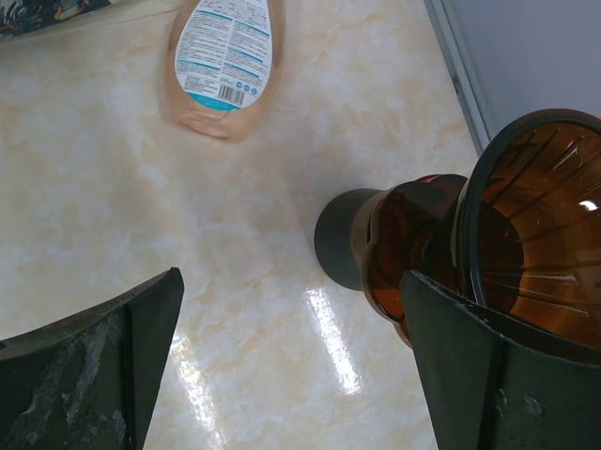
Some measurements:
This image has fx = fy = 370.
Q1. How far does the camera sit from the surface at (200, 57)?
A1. The z-distance from the camera to the surface at (200, 57) is 0.262 m.

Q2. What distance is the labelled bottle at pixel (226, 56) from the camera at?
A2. The photo places the labelled bottle at pixel (226, 56) at a depth of 0.265 m.

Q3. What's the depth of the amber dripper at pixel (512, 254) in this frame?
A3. The estimated depth of the amber dripper at pixel (512, 254) from the camera is 0.188 m.

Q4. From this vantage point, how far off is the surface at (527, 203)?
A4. Looking through the camera, the surface at (527, 203) is about 0.178 m away.

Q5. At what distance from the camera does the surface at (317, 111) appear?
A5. The surface at (317, 111) sits 0.332 m from the camera.

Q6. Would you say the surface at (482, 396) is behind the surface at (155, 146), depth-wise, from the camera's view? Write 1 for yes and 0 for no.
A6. 0

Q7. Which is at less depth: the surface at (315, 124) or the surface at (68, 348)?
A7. Comparing how far the surface at (315, 124) and the surface at (68, 348) are from the camera, the nearer is the surface at (68, 348).

